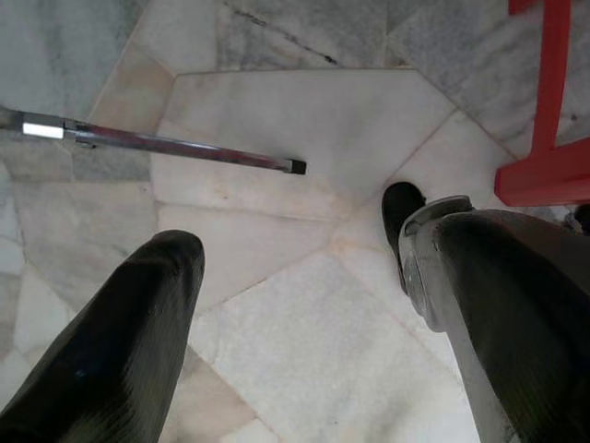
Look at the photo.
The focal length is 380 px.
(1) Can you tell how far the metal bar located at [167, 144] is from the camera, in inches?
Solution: 17.6 in
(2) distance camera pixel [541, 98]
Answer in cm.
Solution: 48.4 cm
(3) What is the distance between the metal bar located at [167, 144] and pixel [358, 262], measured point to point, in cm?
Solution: 36.3 cm
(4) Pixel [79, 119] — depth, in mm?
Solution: 709 mm
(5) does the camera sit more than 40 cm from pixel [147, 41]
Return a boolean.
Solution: True
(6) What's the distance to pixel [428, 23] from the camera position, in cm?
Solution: 58.8 cm
